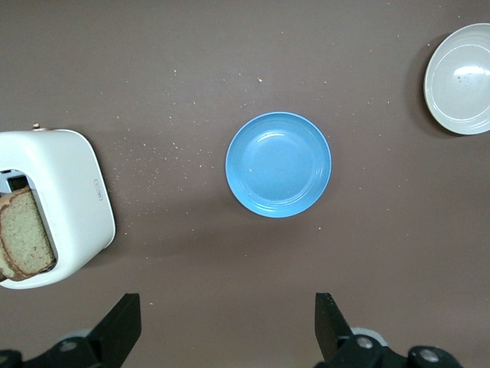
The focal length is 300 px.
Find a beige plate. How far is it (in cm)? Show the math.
Pixel: (462, 78)
Edges: (456, 31), (456, 133)
Size in pixels = 133 - 31 = 102 px
Actual size ~ 18.1 cm
Distance from the camera = focal length * actual size / size in pixels = 300 * 18.1 / 102 = 53.2 cm
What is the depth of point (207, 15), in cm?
51.9
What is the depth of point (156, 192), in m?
0.569
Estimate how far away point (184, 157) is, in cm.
56.1
